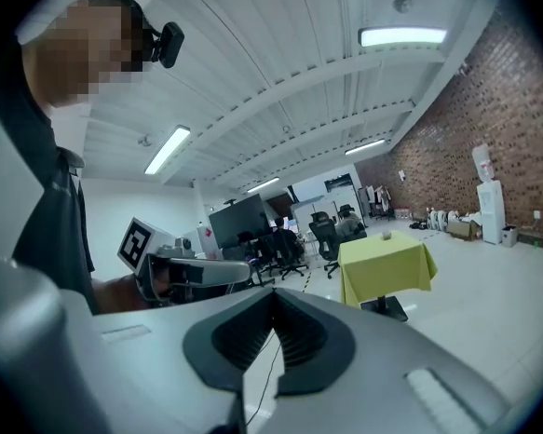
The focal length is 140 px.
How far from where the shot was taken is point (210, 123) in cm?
187.3

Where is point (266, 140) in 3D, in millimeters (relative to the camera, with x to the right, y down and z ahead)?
(-110, -1652, 2810)

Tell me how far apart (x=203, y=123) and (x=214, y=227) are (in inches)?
72.78

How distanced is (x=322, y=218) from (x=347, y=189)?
3.871m

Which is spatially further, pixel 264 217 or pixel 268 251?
pixel 268 251

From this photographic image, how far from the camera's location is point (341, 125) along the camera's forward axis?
2.523 m

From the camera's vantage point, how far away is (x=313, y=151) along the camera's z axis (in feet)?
12.776

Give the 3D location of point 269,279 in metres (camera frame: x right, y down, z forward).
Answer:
(-0.047, 1.340, 2.840)

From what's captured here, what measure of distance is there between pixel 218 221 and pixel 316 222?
1802 mm

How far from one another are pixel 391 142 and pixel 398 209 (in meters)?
2.371

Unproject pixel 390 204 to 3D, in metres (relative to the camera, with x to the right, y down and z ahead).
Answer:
(4.852, -0.532, 4.653)

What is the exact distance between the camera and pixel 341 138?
3344 mm

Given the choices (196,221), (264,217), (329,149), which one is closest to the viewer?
(264,217)

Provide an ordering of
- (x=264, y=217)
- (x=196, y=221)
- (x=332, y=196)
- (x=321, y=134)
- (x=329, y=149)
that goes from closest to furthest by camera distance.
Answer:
(x=264, y=217) < (x=321, y=134) < (x=196, y=221) < (x=329, y=149) < (x=332, y=196)

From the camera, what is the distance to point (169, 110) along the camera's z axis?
53.04 inches

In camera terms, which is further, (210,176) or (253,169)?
(253,169)

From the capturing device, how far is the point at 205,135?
2009mm

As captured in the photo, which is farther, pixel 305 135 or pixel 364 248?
pixel 305 135

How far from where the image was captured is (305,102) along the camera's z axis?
1.925 m

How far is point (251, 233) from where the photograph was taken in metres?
2.380

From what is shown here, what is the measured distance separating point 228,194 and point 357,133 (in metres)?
4.284

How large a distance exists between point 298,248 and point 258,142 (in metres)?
2.515

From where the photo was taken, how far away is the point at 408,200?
336.2 centimetres
